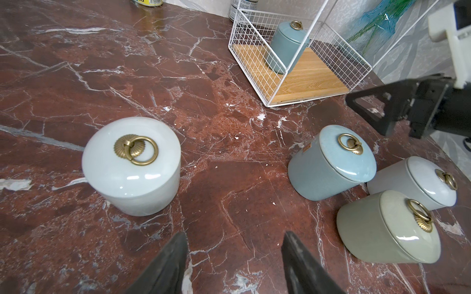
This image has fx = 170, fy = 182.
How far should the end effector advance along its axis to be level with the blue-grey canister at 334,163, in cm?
10
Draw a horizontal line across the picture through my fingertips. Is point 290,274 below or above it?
below
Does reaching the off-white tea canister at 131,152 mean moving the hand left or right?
left
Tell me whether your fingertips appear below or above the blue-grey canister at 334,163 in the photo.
below
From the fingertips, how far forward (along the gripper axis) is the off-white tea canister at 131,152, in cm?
5
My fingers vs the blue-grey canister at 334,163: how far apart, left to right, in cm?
right 12
